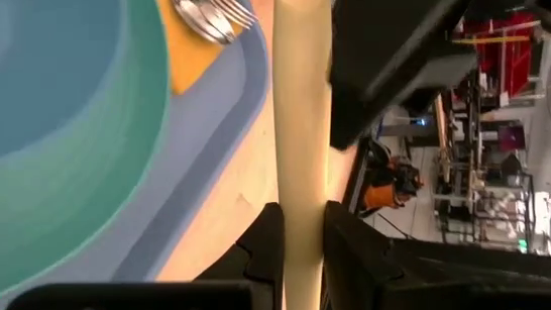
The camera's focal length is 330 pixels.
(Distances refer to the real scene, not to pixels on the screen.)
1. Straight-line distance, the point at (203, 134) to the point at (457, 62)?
Close to 226mm.
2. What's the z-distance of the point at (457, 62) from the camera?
It's 143mm away.
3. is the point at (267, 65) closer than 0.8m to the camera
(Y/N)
Y
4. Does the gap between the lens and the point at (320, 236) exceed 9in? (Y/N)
N
